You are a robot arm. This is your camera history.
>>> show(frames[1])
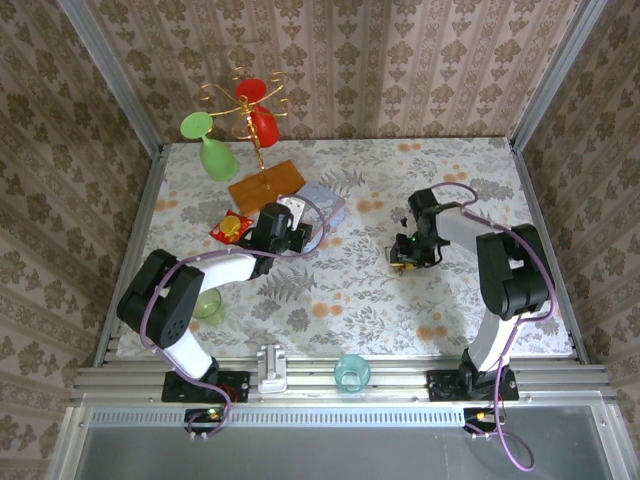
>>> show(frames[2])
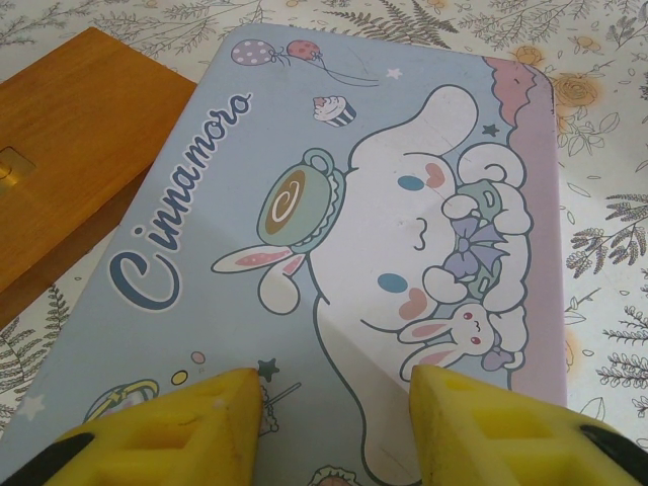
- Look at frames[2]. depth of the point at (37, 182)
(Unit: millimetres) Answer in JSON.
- {"estimate_mm": 198}
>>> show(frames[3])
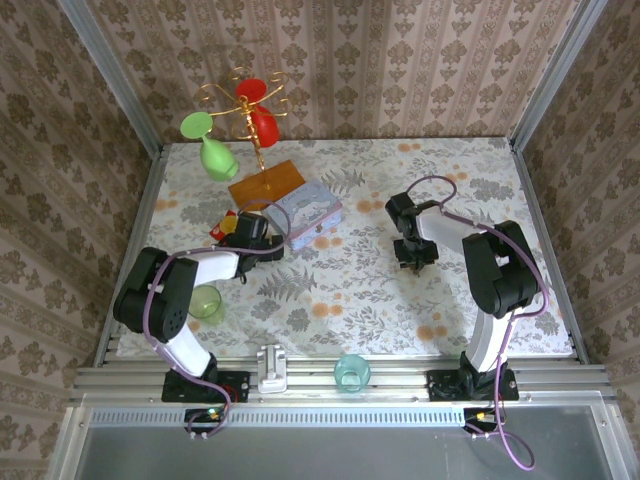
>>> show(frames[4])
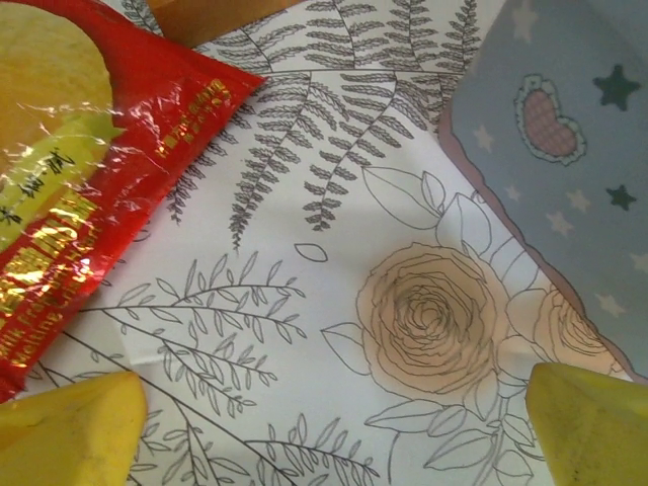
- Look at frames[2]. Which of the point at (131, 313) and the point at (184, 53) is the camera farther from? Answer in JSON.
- {"estimate": "point at (184, 53)"}
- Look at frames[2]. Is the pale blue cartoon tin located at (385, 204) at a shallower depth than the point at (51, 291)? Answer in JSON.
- {"estimate": true}
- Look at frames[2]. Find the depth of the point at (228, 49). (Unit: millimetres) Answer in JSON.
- {"estimate_mm": 159}
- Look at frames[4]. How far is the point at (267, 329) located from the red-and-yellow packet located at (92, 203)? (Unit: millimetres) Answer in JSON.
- {"estimate_mm": 53}
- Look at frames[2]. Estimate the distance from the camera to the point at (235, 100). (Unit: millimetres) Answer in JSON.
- {"estimate_mm": 148}
